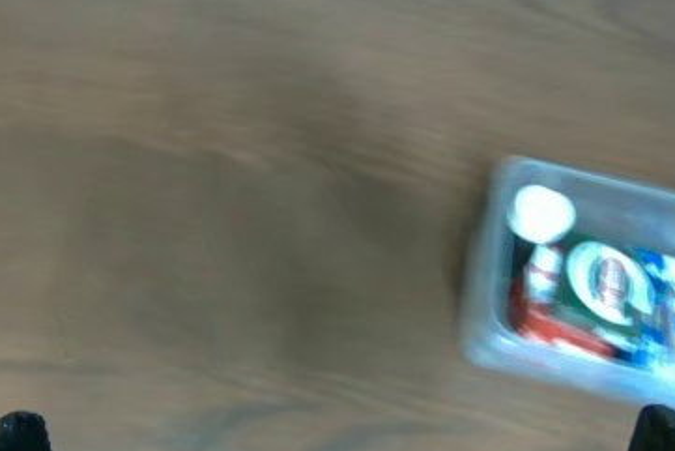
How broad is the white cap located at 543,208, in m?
0.041 m.

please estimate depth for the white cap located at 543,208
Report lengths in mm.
405 mm.

